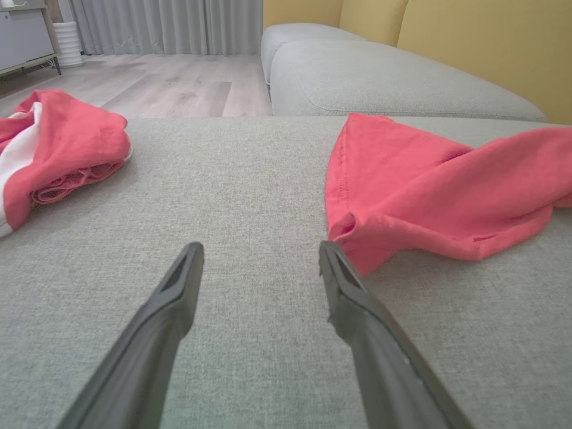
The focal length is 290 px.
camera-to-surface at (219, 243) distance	190 mm
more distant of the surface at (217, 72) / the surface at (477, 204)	The surface at (217, 72)
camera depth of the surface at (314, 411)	124 mm
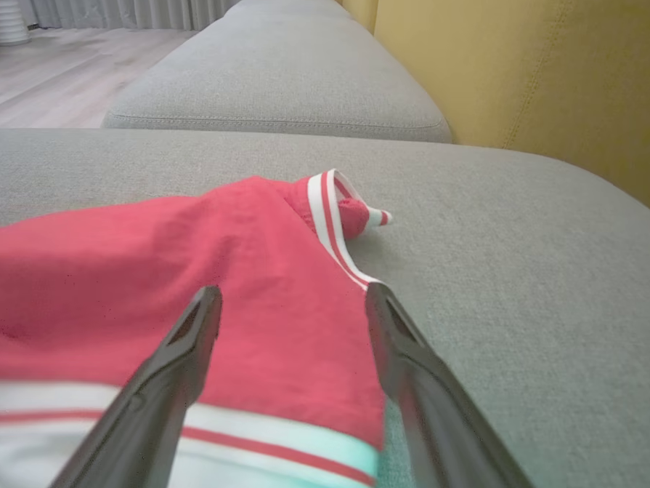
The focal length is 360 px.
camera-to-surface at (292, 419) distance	129 mm
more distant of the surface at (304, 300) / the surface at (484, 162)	The surface at (484, 162)
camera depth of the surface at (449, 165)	346 mm
